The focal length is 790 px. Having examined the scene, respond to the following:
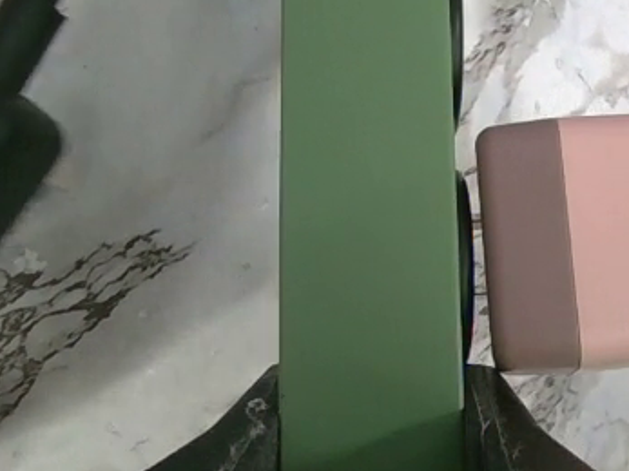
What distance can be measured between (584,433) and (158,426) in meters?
0.17

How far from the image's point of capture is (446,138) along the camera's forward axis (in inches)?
4.96

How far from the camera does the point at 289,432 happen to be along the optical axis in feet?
0.39

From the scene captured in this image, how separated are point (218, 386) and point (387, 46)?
11.5 cm

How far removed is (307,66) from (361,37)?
0.033 ft

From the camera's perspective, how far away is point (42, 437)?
19.1 cm

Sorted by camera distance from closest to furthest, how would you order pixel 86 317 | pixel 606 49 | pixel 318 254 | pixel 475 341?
1. pixel 318 254
2. pixel 86 317
3. pixel 475 341
4. pixel 606 49

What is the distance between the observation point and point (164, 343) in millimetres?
205

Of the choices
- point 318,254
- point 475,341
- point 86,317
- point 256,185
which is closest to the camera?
point 318,254

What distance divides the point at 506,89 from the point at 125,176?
0.425 feet

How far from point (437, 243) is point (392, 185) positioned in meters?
0.01

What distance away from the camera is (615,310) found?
11.5 cm

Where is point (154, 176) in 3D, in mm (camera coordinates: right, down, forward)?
(-38, -14, 202)

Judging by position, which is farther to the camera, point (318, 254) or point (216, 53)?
point (216, 53)

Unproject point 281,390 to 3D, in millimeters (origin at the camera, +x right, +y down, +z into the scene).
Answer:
(-5, 24, 120)

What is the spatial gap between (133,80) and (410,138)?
0.311 feet

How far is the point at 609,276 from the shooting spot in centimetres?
11.6

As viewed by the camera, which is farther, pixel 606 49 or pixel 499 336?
pixel 606 49

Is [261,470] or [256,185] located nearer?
[261,470]

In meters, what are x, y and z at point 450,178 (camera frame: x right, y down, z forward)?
(0.022, -0.009, 0.124)

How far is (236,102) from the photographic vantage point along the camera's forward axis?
0.695 feet

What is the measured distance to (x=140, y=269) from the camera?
201 mm

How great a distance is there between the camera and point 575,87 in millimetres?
276
